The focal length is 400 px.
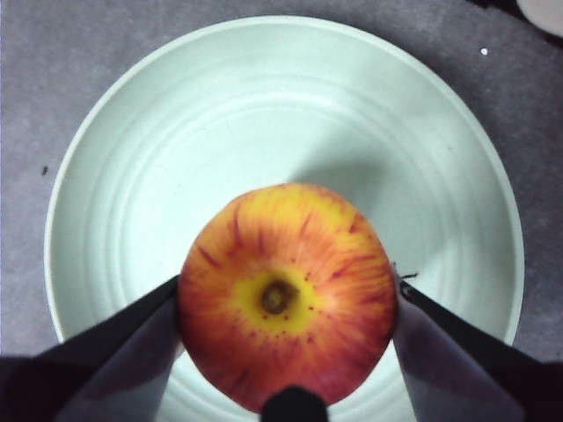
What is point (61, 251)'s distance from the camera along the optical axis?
179mm

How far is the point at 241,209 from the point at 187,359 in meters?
0.109

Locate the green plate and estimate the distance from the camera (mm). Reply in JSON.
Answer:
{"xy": [221, 115], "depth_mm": 185}

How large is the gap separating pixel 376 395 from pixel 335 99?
0.430 feet

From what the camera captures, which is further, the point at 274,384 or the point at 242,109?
the point at 242,109

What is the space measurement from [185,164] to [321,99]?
0.071 metres

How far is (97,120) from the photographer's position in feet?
0.567

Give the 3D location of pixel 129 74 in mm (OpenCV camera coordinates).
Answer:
(-67, -57, 169)

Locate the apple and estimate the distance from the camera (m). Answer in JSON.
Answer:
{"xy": [286, 294], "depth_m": 0.108}

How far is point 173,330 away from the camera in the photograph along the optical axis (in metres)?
0.119

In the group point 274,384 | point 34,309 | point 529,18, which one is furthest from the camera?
point 34,309

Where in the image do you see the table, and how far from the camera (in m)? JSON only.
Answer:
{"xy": [35, 79], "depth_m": 0.206}

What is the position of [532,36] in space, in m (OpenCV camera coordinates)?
(0.100, -0.071, 0.163)

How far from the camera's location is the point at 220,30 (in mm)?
162

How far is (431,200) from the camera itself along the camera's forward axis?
0.172 m

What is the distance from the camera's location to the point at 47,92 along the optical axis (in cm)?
20.5

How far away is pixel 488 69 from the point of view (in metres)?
0.167

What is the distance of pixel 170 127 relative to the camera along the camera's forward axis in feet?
0.605

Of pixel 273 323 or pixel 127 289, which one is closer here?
pixel 273 323

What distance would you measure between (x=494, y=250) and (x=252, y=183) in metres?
0.107
